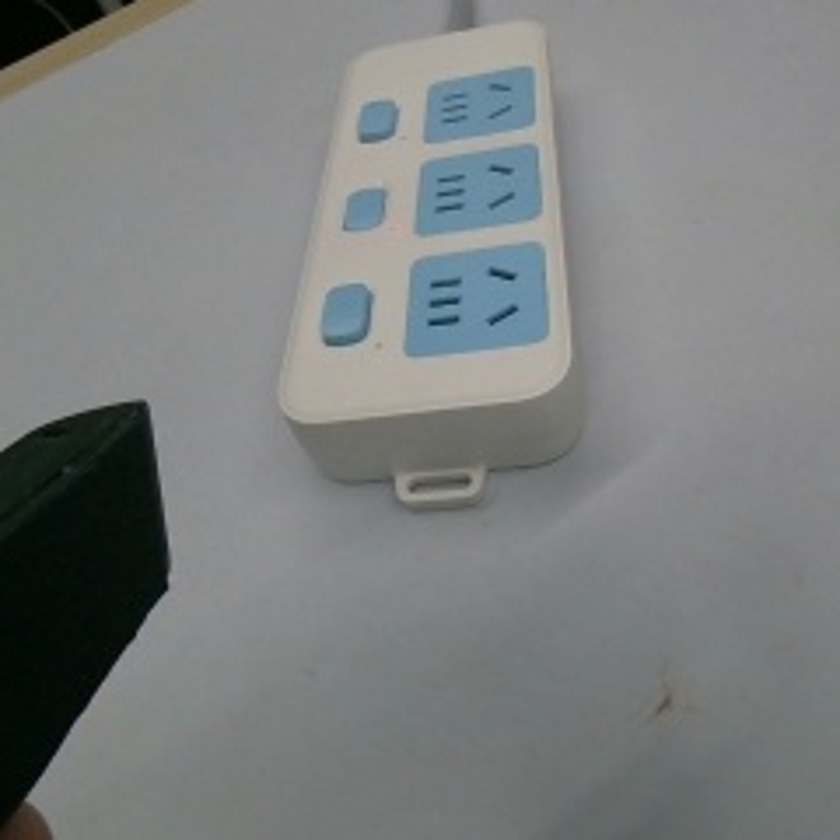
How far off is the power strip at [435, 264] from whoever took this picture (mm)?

Around 194 millimeters.

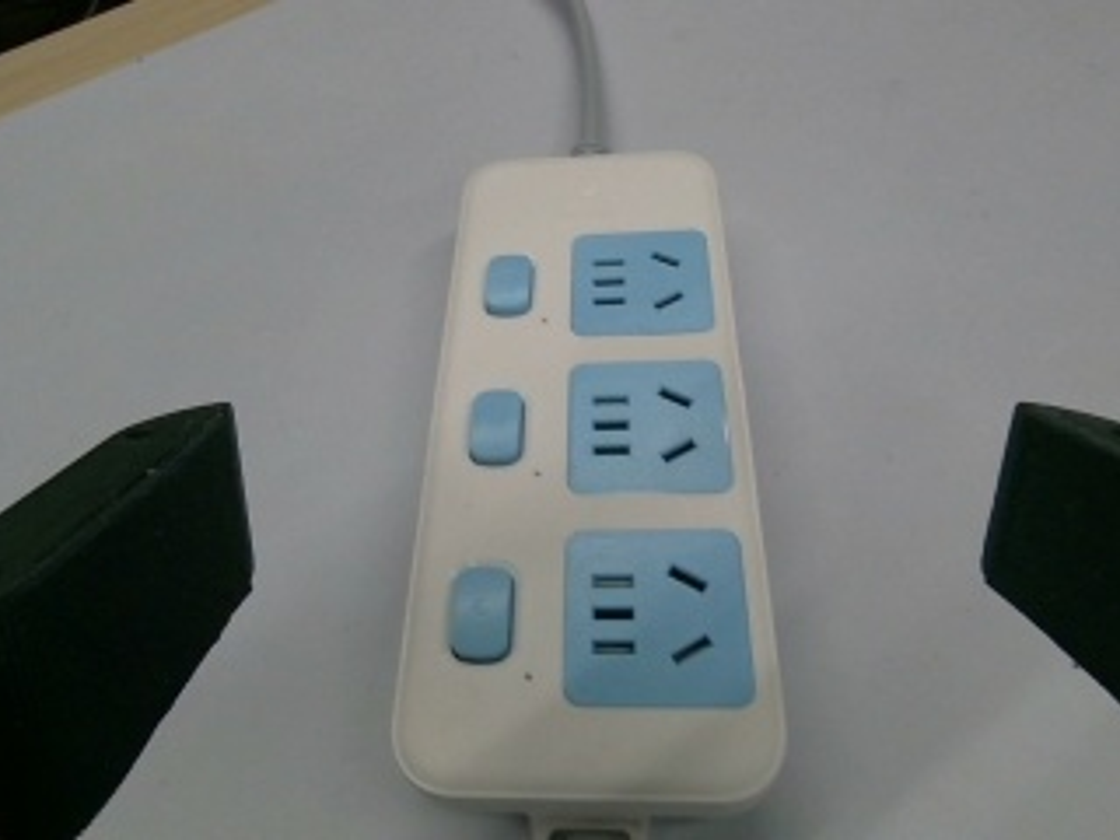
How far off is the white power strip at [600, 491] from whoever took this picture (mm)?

Around 158 millimeters.

